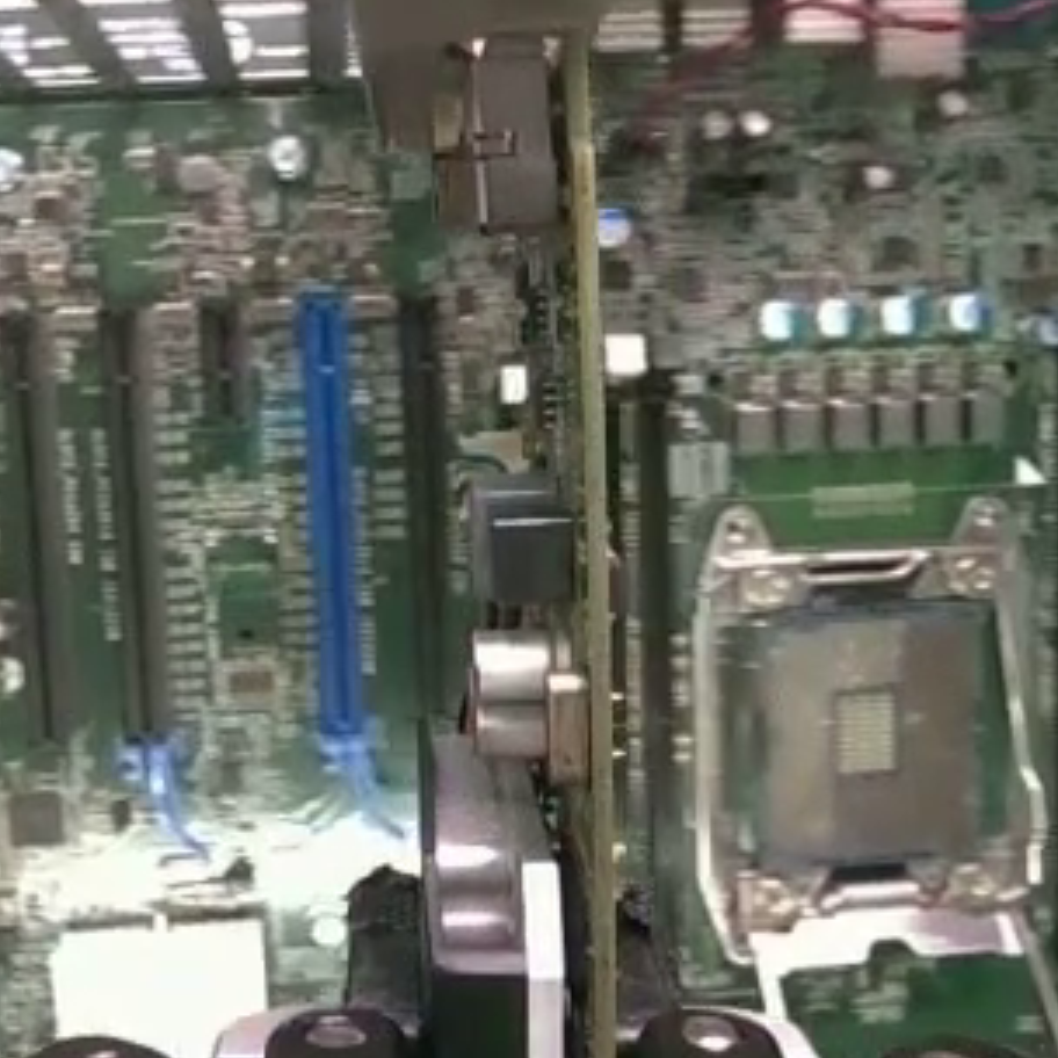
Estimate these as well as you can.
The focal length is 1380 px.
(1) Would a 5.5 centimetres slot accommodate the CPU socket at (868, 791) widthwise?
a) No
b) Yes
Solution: a
